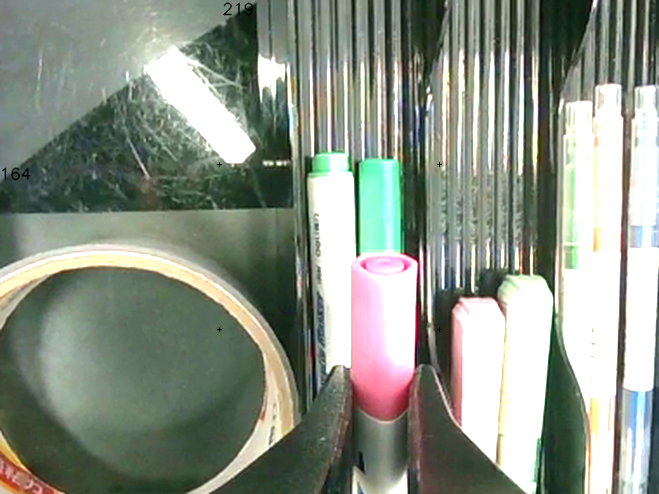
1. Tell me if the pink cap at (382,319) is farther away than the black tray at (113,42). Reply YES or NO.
NO
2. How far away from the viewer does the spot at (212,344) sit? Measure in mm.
203
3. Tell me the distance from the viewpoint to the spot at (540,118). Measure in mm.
211
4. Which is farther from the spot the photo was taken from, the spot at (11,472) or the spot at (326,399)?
spot at (11,472)
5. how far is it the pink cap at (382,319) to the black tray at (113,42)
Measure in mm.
120
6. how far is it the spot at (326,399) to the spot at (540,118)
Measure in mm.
129
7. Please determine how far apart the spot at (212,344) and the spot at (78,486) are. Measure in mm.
56
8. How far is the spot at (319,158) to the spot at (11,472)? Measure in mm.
121
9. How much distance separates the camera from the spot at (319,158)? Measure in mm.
200
